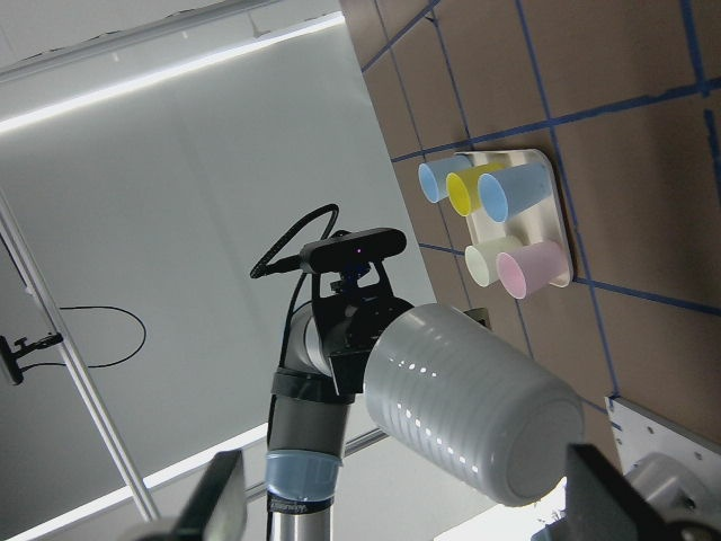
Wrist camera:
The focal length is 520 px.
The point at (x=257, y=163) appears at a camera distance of 1.887 metres.
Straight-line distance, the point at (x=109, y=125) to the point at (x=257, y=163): 0.499 metres.
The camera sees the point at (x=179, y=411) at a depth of 1.970 metres.
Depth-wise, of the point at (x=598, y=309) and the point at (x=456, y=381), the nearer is the point at (x=456, y=381).
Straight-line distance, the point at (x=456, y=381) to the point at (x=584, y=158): 0.547 metres.
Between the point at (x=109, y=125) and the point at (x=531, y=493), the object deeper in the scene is the point at (x=109, y=125).
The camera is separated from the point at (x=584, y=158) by 0.678 metres.
